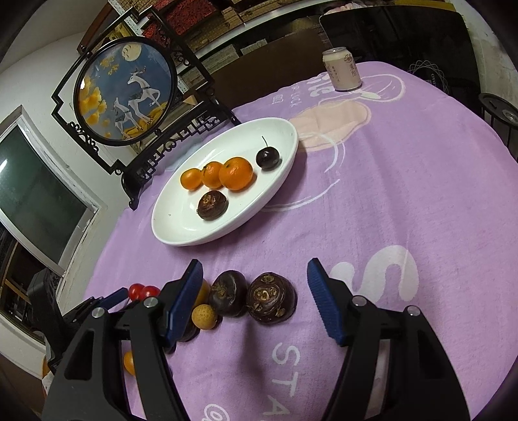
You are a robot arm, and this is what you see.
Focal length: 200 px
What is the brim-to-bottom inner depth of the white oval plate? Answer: 3 cm
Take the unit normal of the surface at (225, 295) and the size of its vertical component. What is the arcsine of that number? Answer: 79 degrees
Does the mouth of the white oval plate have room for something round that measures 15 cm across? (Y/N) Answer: Y
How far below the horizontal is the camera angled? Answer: 40 degrees
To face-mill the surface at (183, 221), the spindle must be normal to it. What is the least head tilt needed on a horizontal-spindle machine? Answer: 81 degrees
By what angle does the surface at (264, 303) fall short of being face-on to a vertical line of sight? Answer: 11 degrees
